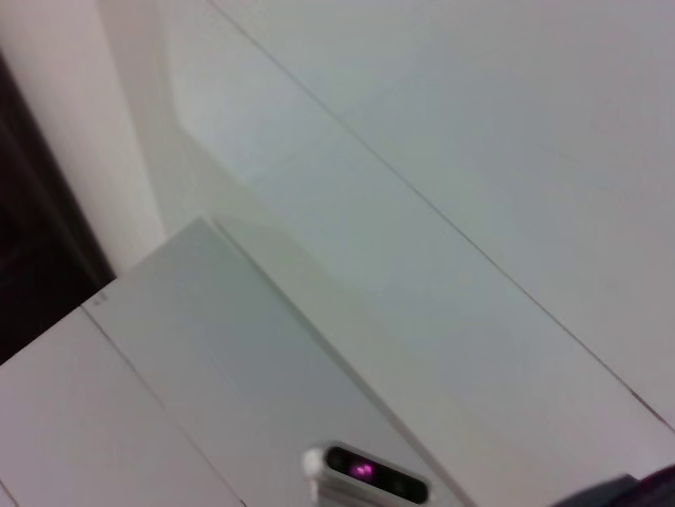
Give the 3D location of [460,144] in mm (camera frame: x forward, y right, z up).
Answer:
(674, 122, 118)

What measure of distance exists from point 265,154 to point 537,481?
68.9 cm

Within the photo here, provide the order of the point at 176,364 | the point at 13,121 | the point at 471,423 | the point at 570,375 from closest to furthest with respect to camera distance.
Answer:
the point at 570,375
the point at 471,423
the point at 176,364
the point at 13,121

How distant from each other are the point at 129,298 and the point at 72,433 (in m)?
0.326

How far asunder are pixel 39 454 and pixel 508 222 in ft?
4.013

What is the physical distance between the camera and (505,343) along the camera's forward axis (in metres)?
0.850

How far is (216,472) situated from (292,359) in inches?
11.71

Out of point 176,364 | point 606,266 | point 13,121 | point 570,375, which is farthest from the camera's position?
point 13,121

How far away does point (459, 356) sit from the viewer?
972mm

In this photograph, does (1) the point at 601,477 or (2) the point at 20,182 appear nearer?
(1) the point at 601,477

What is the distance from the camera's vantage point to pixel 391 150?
77.1 cm

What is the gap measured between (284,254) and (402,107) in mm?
684

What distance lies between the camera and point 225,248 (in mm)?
1590

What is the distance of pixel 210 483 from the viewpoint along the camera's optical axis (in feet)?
4.670

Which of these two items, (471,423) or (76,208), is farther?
(76,208)

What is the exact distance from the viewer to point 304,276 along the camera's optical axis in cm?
133.8

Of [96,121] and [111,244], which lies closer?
[96,121]

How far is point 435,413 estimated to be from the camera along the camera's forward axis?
1.241m

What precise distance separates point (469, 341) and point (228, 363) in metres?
0.755

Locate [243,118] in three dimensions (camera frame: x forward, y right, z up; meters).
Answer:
(1.013, -0.161, 0.217)

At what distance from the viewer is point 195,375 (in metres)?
1.497

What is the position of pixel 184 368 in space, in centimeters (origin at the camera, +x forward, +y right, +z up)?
(150.2, -37.7, -26.3)

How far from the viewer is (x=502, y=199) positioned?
0.678 metres
